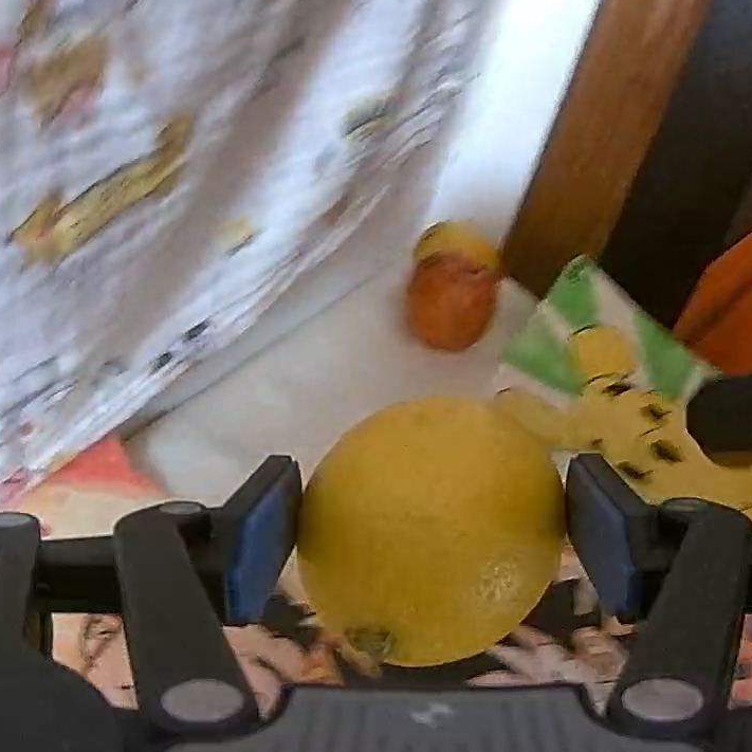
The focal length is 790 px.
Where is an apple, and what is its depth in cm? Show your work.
Pixel: (451, 297)
Edge pixels: (407, 276), (497, 296)
Span in pixels = √((497 - 407)² + (296 - 276)²) = 92 px
True span ≈ 6.1 cm
Depth = focal length · true span / span in pixels = 790 · 6.1 / 92 = 52.4 cm
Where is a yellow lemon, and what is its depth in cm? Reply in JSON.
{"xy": [433, 528], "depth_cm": 12.3}
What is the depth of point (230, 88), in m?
0.24
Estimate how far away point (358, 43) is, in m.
0.33
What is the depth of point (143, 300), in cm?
27.1
